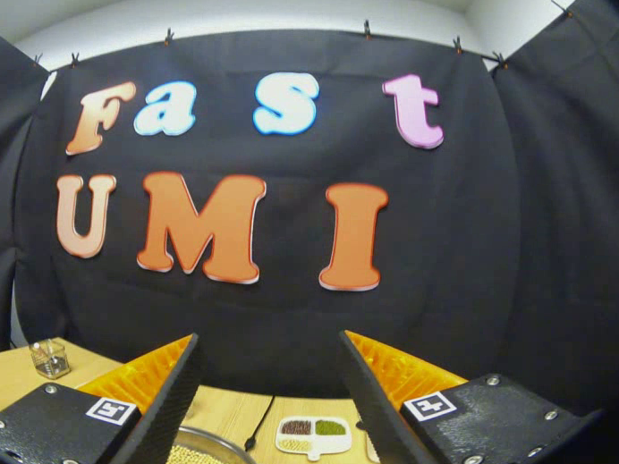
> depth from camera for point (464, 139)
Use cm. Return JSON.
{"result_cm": 76.6}
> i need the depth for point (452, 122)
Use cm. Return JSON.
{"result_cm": 76.7}
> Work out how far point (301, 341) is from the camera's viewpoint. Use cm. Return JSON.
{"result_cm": 71.2}
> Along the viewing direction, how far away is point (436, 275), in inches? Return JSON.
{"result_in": 29.4}
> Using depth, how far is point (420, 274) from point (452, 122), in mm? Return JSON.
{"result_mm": 511}
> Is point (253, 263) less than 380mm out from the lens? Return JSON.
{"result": false}
